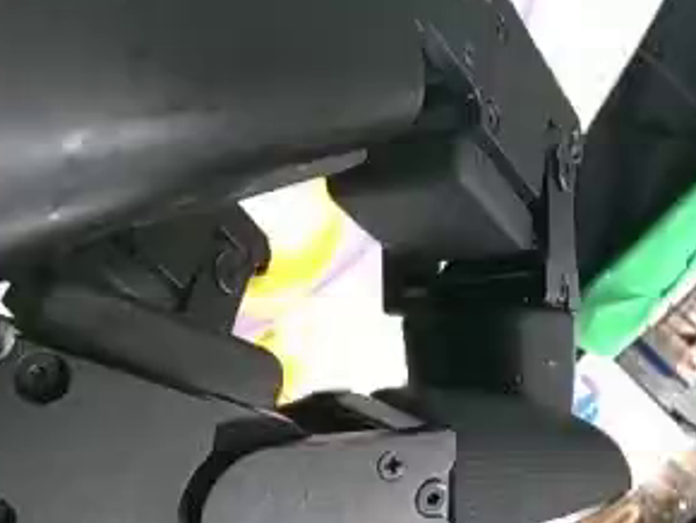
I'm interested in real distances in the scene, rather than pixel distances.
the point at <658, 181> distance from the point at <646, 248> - 6.9 centimetres
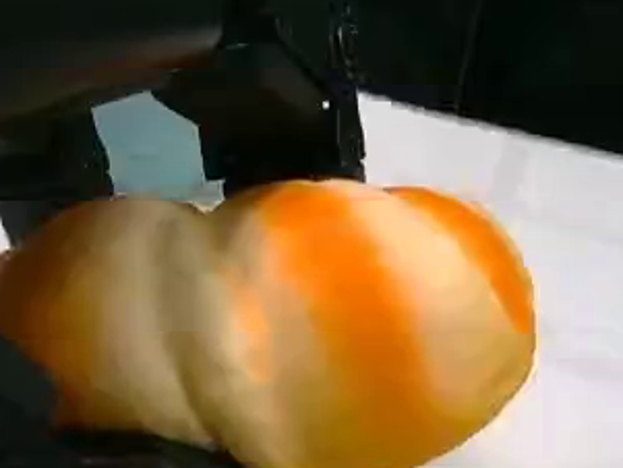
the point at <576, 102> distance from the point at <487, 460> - 43.6 centimetres
